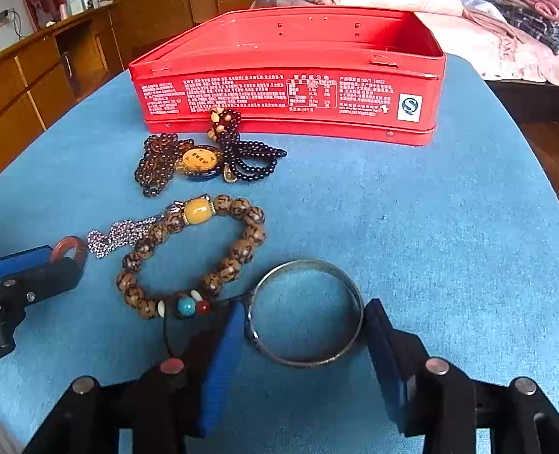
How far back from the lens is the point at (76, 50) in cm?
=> about 132.9 cm
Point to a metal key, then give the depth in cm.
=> This image doesn't seem to have a metal key in it.
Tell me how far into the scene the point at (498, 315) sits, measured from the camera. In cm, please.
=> about 11.0 cm
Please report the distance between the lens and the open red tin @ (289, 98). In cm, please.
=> about 20.0 cm
